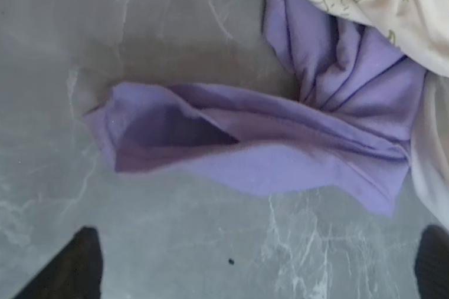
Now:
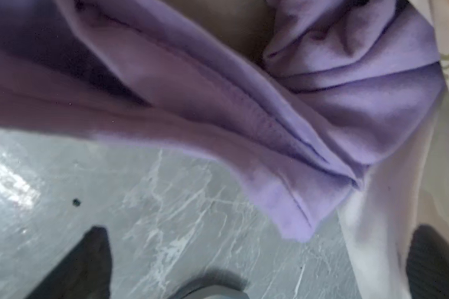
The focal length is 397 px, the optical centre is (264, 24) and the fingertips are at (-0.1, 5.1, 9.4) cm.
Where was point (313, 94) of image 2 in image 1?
[340, 107]
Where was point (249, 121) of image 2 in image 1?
[303, 135]
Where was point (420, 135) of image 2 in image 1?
[425, 99]
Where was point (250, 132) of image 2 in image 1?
[306, 140]
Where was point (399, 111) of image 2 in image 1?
[402, 92]
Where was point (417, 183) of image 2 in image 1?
[434, 126]
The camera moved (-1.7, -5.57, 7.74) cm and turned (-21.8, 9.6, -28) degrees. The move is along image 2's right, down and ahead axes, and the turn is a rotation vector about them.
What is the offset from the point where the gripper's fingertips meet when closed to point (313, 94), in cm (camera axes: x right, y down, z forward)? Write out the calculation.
Match in image 1: (340, 107)
Lens distortion: small
Without the rotation = (340, 107) rotated by (21.8, -9.6, 28) degrees = (263, -31)
Shift in y = -31 - 94 = -125 px
Pixels from centre = -31 - 24 = -55 px
Depth = (focal length · move down - pixels from centre · move ahead) / shift = (397 · (-5.57) - (-55) · 7.74) / (-125) = (-2211.29 - (-425.7)) / (-125) = -1785.59 / (-125) = 14.3 cm
Right of the camera ≈ 1.8 cm
Down from the camera ≈ 2.3 cm
Offset = (right, down, depth) - fingertips = (1.8, 2.3, 14.3) - (-0.1, 5.1, 9.4) = (1.9, -2.8, 4.9) cm
Between the fingers? no
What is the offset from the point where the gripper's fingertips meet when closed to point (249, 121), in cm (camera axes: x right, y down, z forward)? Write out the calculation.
Match in image 1: (303, 135)
Lens distortion: small
Without the rotation = (303, 135) rotated by (21.8, -9.6, 28) degrees = (219, -24)
Shift in y = -24 - 121 = -145 px
Pixels from centre = -24 - 24 = -48 px
Depth = (focal length · move down - pixels from centre · move ahead) / shift = (397 · (-5.57) - (-48) · 7.74) / (-145) = (-2211.29 - (-371.52)) / (-145) = -1839.77 / (-145) = 12.7 cm
Right of the camera ≈ -0.5 cm
Down from the camera ≈ 2.9 cm
Offset = (right, down, depth) - fingertips = (-0.5, 2.9, 12.7) - (-0.1, 5.1, 9.4) = (-0.4, -2.2, 3.3) cm
Between the fingers? no
